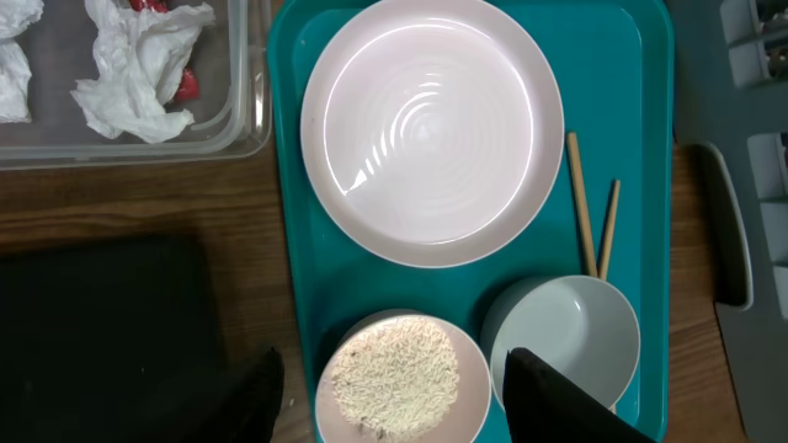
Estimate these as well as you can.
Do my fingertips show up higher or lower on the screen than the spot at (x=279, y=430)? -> Higher
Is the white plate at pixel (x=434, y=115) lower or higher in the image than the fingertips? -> Higher
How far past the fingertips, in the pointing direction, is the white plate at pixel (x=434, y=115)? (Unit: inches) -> 8.7 inches
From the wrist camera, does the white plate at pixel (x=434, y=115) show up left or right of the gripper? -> Right
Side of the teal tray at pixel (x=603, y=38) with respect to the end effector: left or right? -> Right
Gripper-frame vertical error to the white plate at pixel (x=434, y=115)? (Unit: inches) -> 0.6 inches up
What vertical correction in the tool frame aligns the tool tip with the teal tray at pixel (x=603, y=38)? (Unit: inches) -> 2.6 inches up
